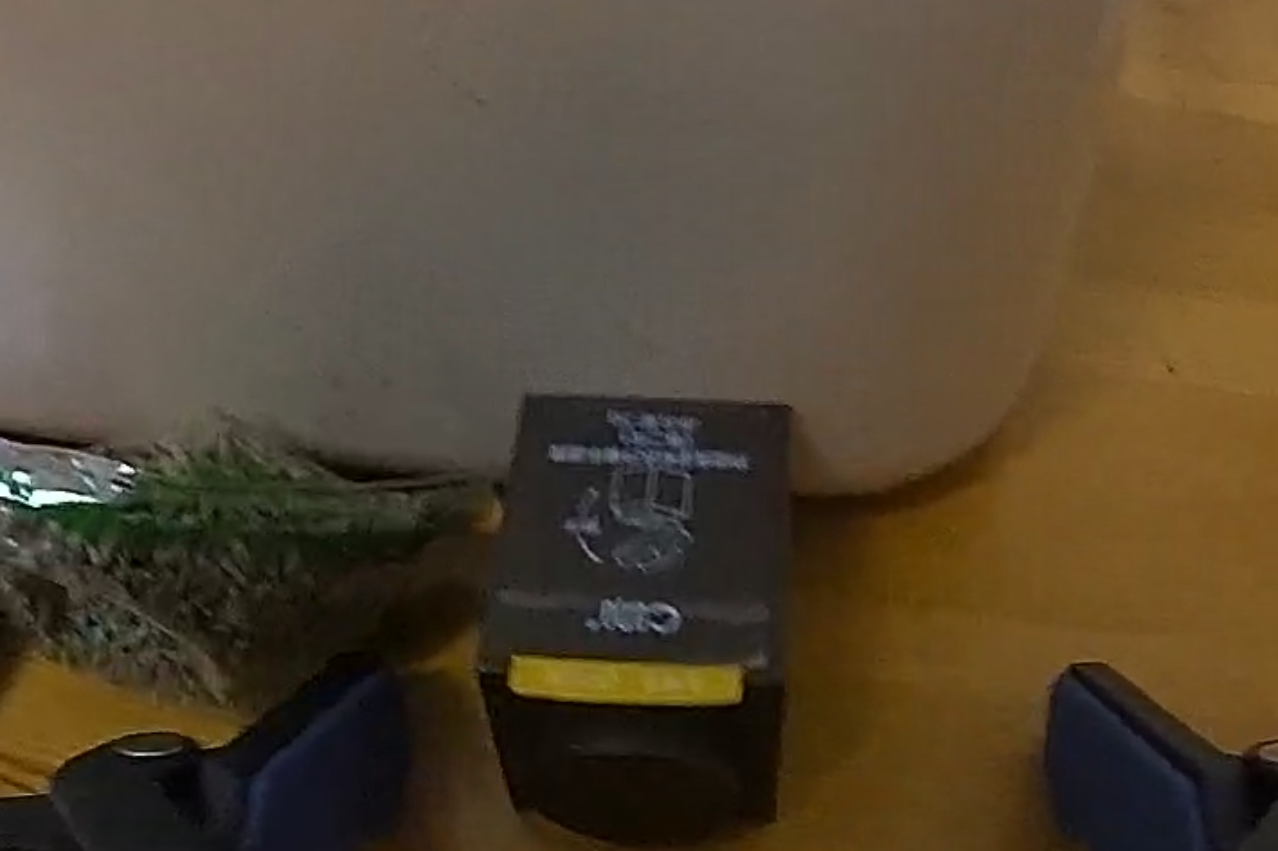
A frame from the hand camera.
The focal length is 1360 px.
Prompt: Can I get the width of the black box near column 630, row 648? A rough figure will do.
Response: 0.03 m

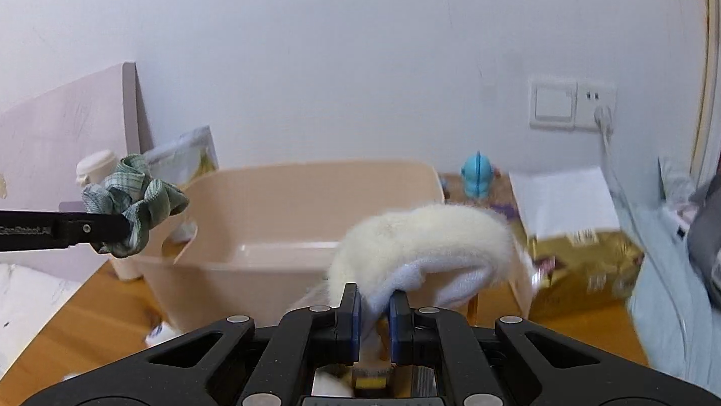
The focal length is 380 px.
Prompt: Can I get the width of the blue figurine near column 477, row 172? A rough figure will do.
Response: 0.05 m

